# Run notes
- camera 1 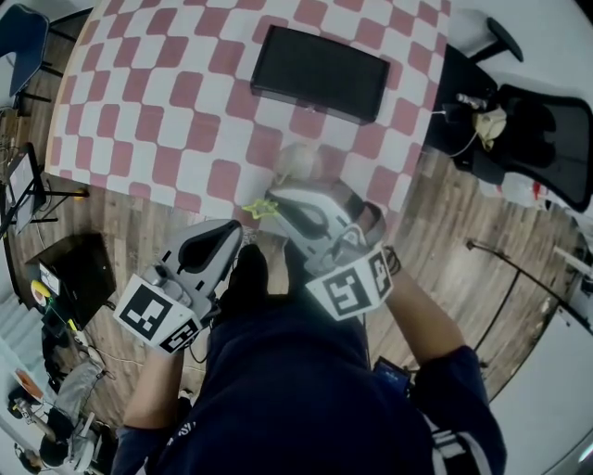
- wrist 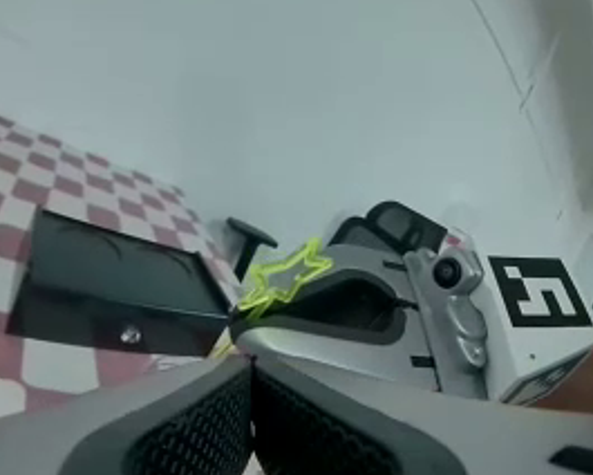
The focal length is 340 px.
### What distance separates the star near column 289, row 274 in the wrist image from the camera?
approx. 0.6 ft

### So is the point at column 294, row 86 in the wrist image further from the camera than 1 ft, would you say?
yes

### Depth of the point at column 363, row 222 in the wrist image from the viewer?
approx. 4.8 ft

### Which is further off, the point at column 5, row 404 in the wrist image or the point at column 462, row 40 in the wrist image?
the point at column 462, row 40 in the wrist image

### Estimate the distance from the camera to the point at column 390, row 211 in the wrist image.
approx. 4.6 ft

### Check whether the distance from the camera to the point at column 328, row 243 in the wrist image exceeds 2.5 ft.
yes

